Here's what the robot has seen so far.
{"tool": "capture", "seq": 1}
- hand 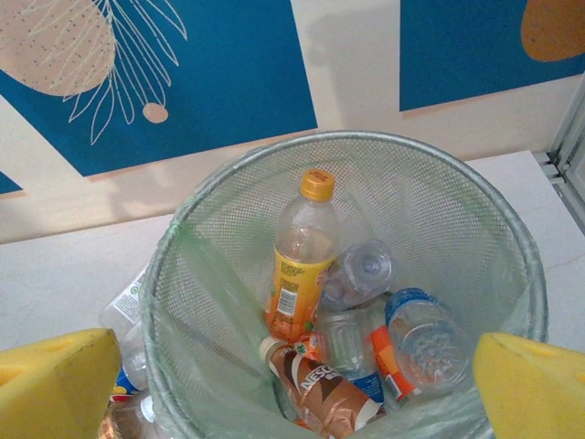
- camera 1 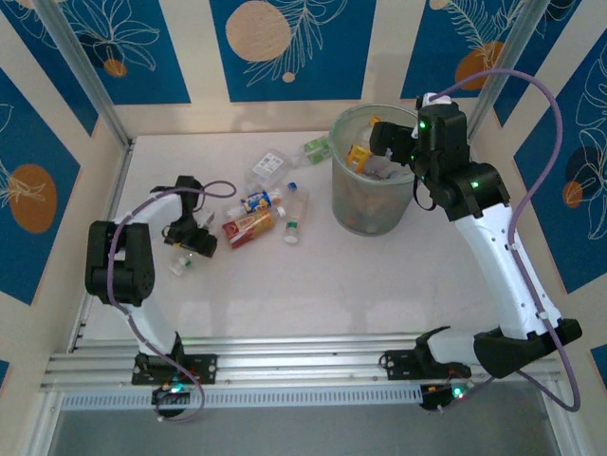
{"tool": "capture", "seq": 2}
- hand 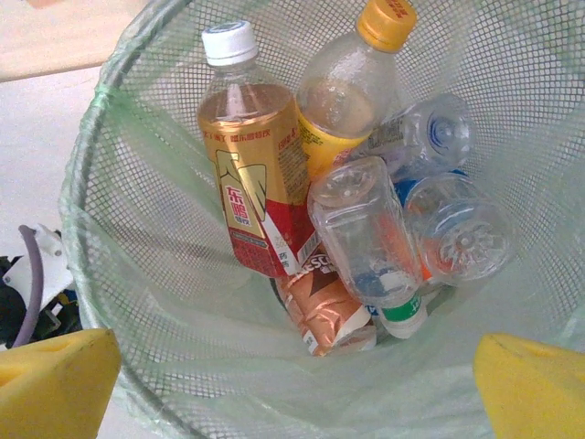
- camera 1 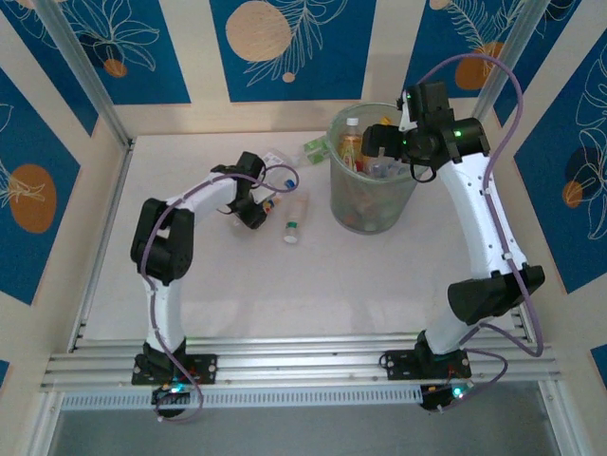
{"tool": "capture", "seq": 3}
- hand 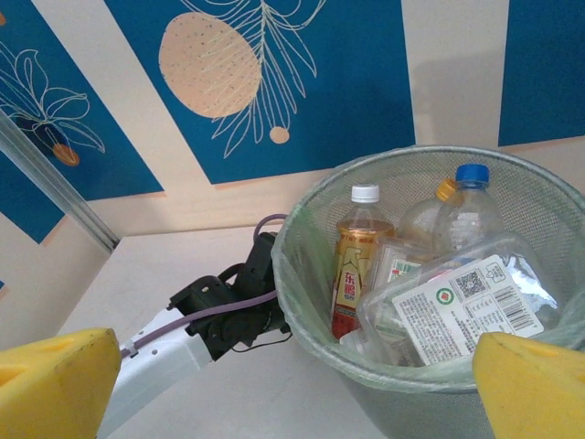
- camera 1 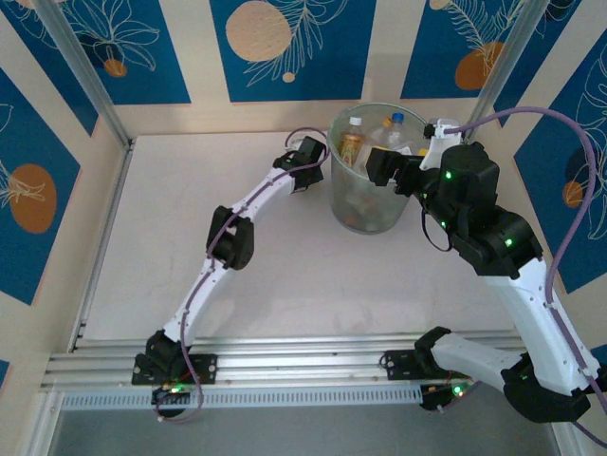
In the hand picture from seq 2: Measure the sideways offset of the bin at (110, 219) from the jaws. Looks like 9.9 cm left.
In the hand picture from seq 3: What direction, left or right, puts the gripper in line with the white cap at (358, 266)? Right, no doubt.
